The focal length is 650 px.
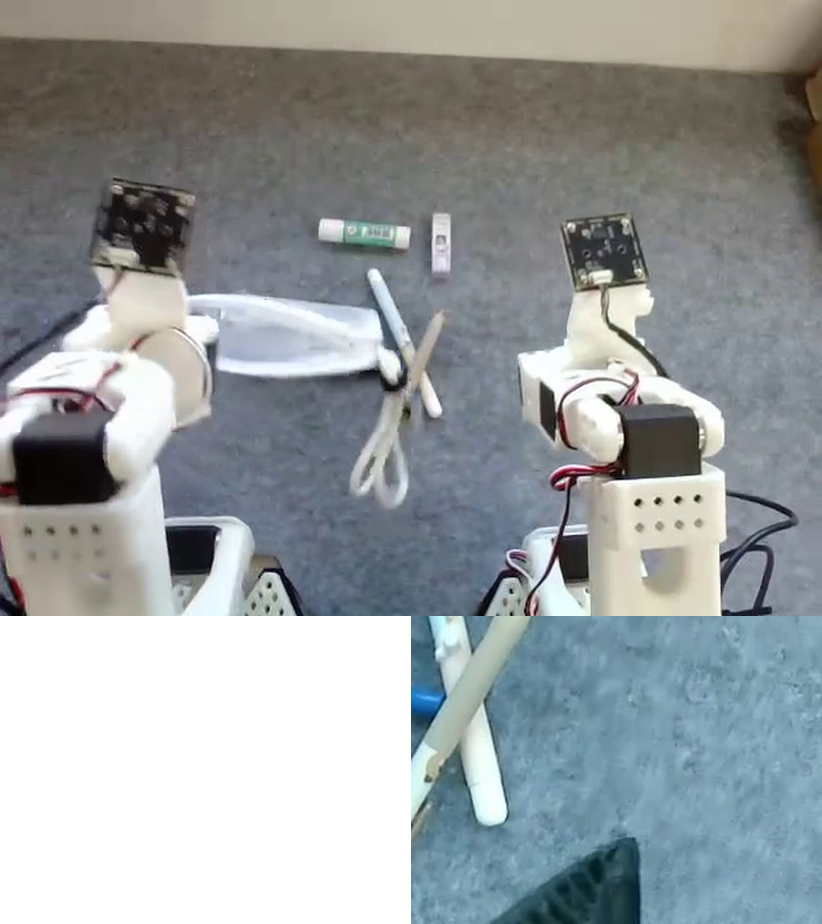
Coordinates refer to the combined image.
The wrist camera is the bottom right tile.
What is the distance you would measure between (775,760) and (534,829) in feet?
0.30

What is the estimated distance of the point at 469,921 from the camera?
0.806 feet

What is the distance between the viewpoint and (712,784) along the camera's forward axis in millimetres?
242

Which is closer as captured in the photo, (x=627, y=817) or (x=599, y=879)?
(x=599, y=879)

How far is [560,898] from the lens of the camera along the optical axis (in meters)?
0.11

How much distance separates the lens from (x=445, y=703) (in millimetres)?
240

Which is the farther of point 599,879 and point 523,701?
point 523,701

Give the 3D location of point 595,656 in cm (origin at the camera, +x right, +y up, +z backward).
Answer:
(-0.8, 4.4, -25.0)

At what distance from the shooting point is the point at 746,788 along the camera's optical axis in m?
0.24

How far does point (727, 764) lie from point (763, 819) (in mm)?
24

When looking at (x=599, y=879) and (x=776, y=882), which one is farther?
(x=776, y=882)

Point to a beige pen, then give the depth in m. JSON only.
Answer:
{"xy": [457, 726], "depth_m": 0.240}

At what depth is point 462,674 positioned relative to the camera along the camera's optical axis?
241mm

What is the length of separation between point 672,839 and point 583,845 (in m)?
0.03

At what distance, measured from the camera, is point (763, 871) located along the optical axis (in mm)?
237

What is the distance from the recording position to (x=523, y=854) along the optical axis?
0.807 feet

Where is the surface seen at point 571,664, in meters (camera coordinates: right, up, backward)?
(-0.017, 0.040, -0.250)

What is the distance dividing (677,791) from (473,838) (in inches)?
3.01
